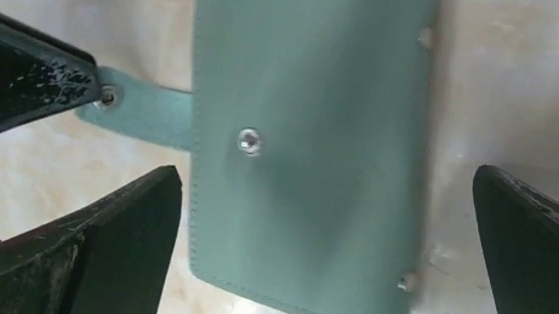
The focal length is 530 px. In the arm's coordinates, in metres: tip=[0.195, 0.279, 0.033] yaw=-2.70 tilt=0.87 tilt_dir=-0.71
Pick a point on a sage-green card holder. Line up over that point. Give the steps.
Sage-green card holder: pixel (309, 101)
Where the gripper would land: (343, 170)
Error right in the picture ≈ -0.010 m
Error up in the picture ≈ 0.020 m
Picture right, in the arm's axes = (cos(yaw), sin(yaw)) = (cos(-2.70), sin(-2.70)) = (-0.904, -0.427)
Picture up, in the arm's axes = (-sin(yaw), cos(yaw)) = (0.427, -0.904)
Move = error right × picture right + error up × picture up = -0.010 × (-0.904, -0.427) + 0.020 × (0.427, -0.904) = (0.018, -0.014) m
Goal = tip + move = (0.195, 0.279) + (0.018, -0.014) = (0.213, 0.265) m
Length of the move = √(0.018² + (-0.014)²) = 0.023 m
Lined up already (within 0.02 m)? 0.023 ≥ 0.02, so no
